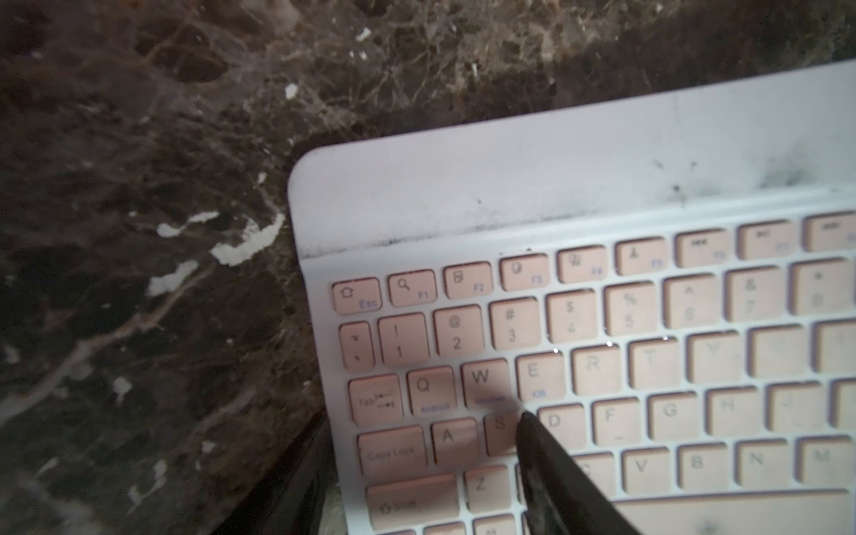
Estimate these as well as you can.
Operator: left shift needed to align gripper with the keys near (627, 310)? (Y/N)
Robot: N
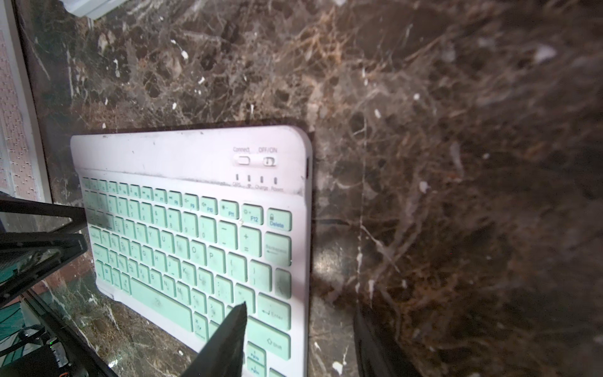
Operator: left shift needed to align gripper with the keys near (195, 234)? (Y/N)
Robot: Y
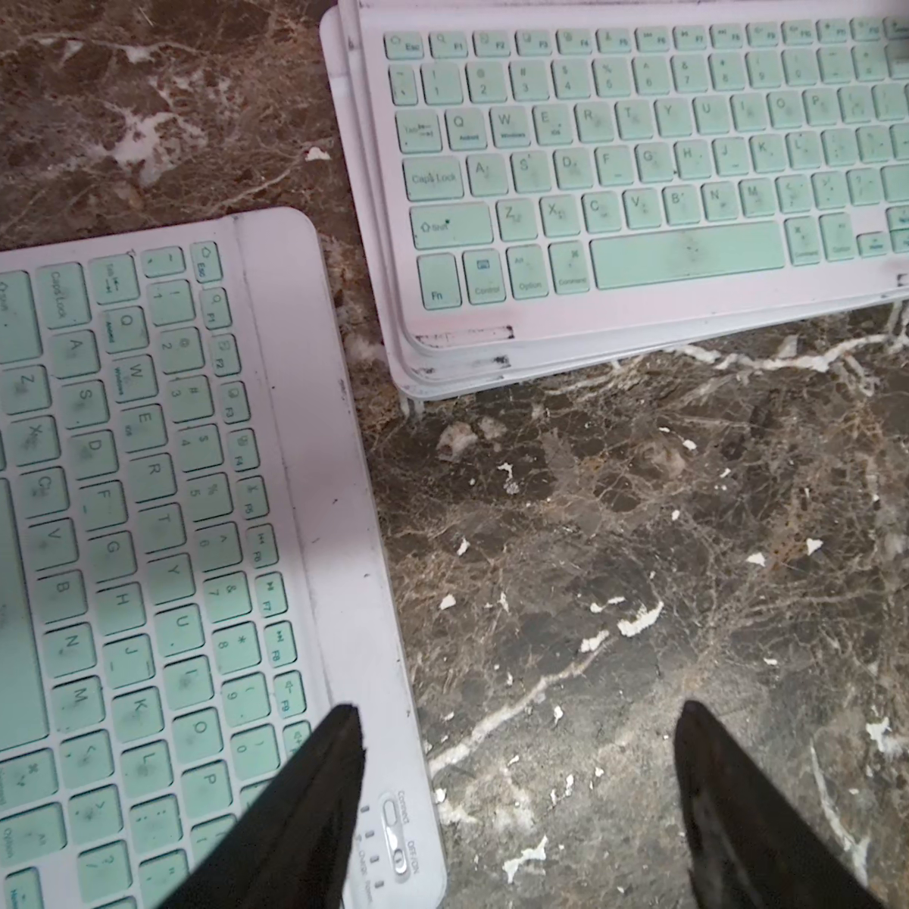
Operator: left shift needed to align gripper with the mint keypad near (115, 513)? (Y/N)
Robot: Y
